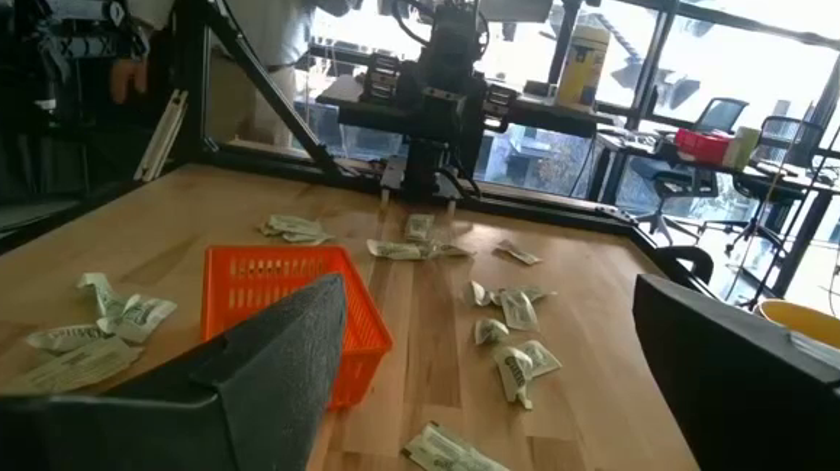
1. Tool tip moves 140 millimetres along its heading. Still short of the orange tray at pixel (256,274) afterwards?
yes
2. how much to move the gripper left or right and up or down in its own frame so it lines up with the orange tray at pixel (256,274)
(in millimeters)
left 174, down 131
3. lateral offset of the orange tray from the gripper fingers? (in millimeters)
left 174
